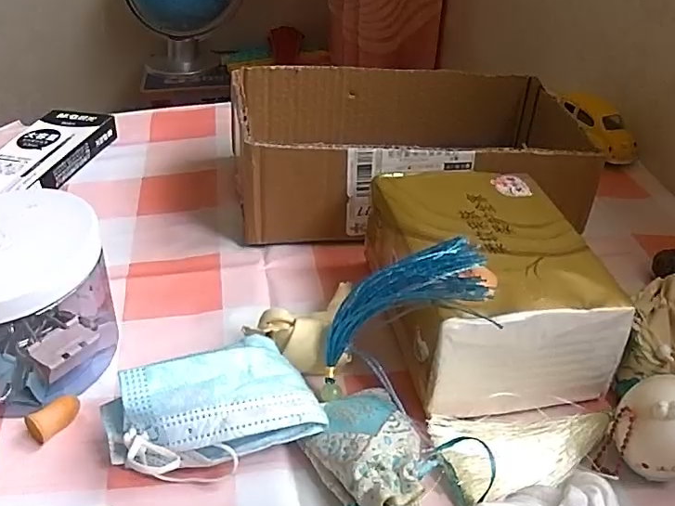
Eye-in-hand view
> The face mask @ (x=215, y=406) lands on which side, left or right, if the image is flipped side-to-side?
right
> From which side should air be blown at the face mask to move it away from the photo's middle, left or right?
right
